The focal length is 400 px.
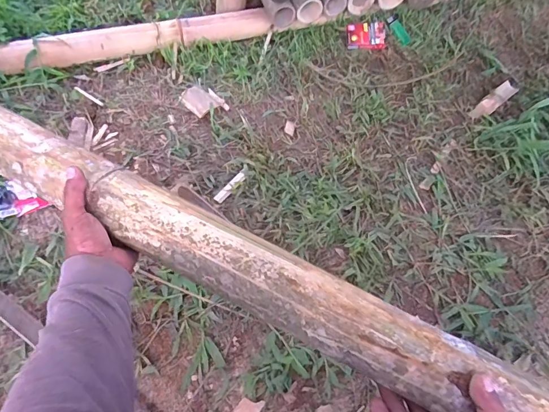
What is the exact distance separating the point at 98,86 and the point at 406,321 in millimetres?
778

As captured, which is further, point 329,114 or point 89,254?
point 329,114

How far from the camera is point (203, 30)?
934mm

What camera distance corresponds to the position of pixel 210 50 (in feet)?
3.04

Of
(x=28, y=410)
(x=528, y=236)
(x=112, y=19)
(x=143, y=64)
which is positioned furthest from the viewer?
(x=112, y=19)

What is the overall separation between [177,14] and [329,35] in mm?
386

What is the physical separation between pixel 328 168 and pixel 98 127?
47.2 centimetres

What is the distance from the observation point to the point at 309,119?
2.889ft

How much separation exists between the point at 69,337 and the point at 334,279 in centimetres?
26.7

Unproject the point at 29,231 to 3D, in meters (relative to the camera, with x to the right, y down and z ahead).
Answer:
(-0.423, 0.044, 0.696)

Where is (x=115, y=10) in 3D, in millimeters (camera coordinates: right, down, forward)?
(-400, -491, 1015)

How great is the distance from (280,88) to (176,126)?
25.2 cm

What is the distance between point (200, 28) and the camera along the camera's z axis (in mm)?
933

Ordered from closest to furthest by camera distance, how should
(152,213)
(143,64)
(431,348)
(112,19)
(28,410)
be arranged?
1. (28,410)
2. (431,348)
3. (152,213)
4. (143,64)
5. (112,19)

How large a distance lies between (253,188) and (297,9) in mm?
456

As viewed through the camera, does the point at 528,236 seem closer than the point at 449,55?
Yes

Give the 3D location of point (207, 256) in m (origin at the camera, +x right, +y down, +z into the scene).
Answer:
(-0.075, 0.057, 0.452)

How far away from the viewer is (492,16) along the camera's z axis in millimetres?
1105

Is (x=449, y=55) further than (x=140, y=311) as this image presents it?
Yes

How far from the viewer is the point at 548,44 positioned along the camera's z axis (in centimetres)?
108.8

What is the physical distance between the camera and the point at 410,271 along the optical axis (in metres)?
0.73

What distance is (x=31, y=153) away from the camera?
1.677 feet

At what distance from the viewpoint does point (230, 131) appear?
838 millimetres
